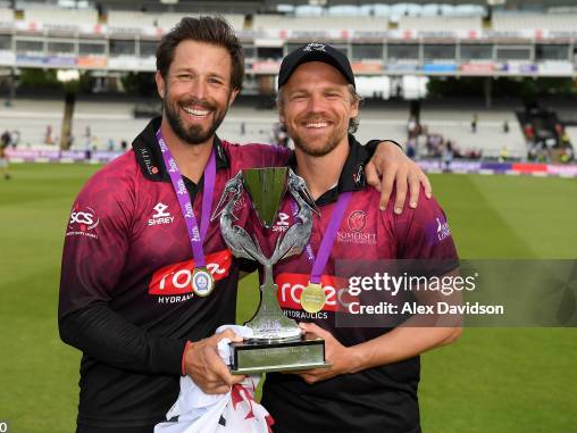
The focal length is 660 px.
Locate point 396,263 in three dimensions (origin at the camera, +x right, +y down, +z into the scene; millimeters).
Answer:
(486, 209, 2975)

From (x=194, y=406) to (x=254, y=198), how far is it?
2.72ft

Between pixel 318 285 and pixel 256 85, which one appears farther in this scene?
pixel 256 85

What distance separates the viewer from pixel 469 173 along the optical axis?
35.3 meters

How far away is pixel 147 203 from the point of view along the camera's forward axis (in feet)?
9.42

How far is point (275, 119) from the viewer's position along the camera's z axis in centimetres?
4625

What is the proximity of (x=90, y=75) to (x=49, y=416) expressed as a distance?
161 feet

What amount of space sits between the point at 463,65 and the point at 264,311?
155 ft

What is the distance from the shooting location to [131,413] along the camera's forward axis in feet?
9.44

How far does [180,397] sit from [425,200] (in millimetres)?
1339

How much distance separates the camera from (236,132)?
4403 cm

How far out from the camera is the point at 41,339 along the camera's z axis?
6.77 meters

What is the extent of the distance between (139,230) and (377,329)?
1.14 metres

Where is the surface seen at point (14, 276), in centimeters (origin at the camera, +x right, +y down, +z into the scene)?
(-392, 86, 934)

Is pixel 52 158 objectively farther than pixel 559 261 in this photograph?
Yes

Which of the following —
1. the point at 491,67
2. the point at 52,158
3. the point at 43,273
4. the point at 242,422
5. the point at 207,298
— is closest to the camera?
the point at 242,422

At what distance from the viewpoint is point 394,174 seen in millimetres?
2952

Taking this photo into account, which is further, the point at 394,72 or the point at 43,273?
the point at 394,72

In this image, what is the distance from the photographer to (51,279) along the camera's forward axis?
30.7 ft

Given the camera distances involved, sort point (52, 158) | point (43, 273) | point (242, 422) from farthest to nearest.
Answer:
point (52, 158), point (43, 273), point (242, 422)

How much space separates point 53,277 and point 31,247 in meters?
2.40

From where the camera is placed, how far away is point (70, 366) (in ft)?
19.9

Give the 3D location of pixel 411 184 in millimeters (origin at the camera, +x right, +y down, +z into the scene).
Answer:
(546, -141, 2940)
